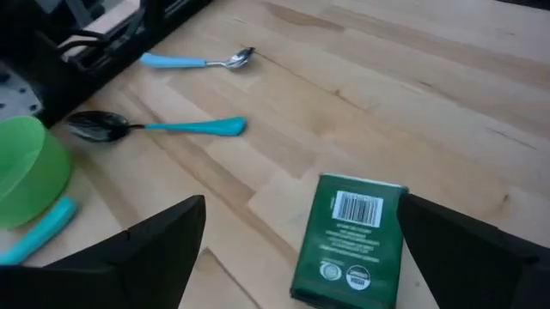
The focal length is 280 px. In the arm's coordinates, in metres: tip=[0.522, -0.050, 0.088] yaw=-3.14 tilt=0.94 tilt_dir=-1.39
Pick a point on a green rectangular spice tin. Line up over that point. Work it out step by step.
Green rectangular spice tin: at (346, 275)
Spot straight below the gripper: (323, 250)
Offset right in the image ~ 0.011 m
Offset up in the image ~ -0.015 m
Image right, in the arm's axes = (cos(yaw), sin(yaw)) = (cos(-3.14), sin(-3.14)) = (-1.000, -0.002)
Image up, in the arm's axes = (-sin(yaw), cos(yaw)) = (0.002, -1.000)
Move = offset right * image right + offset up * image up = 0.011 * (-1.000, -0.002) + (-0.015) * (0.002, -1.000) = (-0.011, 0.015) m
Goal = tip + move = (0.522, -0.050) + (-0.011, 0.015) = (0.511, -0.035) m
Length of the move = sqrt((-0.011)**2 + 0.015**2) = 0.019 m
Lined up already (within 0.02 m)? 0.019 < 0.02, so yes
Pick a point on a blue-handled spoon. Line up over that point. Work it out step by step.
Blue-handled spoon: at (100, 127)
Spot straight below the gripper: (323, 250)
Offset right in the image ~ -0.228 m
Offset up in the image ~ 0.145 m
Image right, in the arm's axes = (cos(yaw), sin(yaw)) = (cos(-3.14), sin(-3.14)) = (-1.000, -0.002)
Image up, in the arm's axes = (-sin(yaw), cos(yaw)) = (0.002, -1.000)
Move = offset right * image right + offset up * image up = -0.228 * (-1.000, -0.002) + 0.145 * (0.002, -1.000) = (0.228, -0.145) m
Goal = tip + move = (0.522, -0.050) + (0.228, -0.145) = (0.750, -0.195) m
Length of the move = sqrt(0.228**2 + (-0.145)**2) = 0.270 m
Lined up already (within 0.02 m)? 0.270 >= 0.02, so no
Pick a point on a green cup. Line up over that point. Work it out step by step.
Green cup: at (35, 159)
Spot straight below the gripper: (323, 250)
Offset right in the image ~ -0.251 m
Offset up in the image ~ 0.091 m
Image right, in the arm's axes = (cos(yaw), sin(yaw)) = (cos(-3.14), sin(-3.14)) = (-1.000, -0.002)
Image up, in the arm's axes = (-sin(yaw), cos(yaw)) = (0.002, -1.000)
Move = offset right * image right + offset up * image up = -0.251 * (-1.000, -0.002) + 0.091 * (0.002, -1.000) = (0.251, -0.090) m
Goal = tip + move = (0.522, -0.050) + (0.251, -0.090) = (0.773, -0.140) m
Length of the move = sqrt(0.251**2 + (-0.090)**2) = 0.267 m
Lined up already (within 0.02 m)? 0.267 >= 0.02, so no
